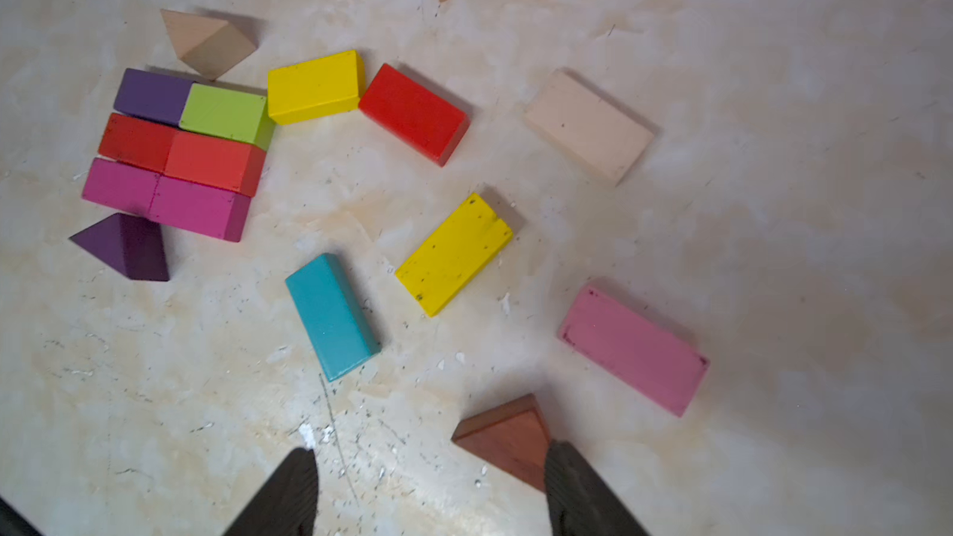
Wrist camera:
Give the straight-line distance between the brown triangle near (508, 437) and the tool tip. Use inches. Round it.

Around 4 in

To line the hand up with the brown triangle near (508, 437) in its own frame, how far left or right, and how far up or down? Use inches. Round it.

1 in to the right, then 3 in down

